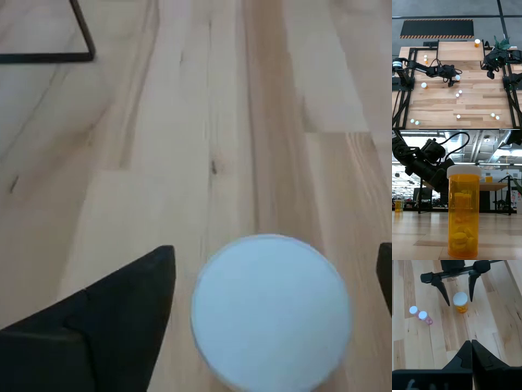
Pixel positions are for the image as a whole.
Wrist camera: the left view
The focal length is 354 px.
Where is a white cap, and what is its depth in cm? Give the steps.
Pixel: (271, 311)
Endpoints: (190, 313), (351, 313)
Size in pixels = 351 - 190 = 161 px
Actual size ≈ 4.3 cm
Distance = focal length · actual size / size in pixels = 354 · 4.3 / 161 = 9.5 cm
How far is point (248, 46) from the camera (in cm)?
29.1
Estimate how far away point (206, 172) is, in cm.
21.1
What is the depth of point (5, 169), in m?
0.21
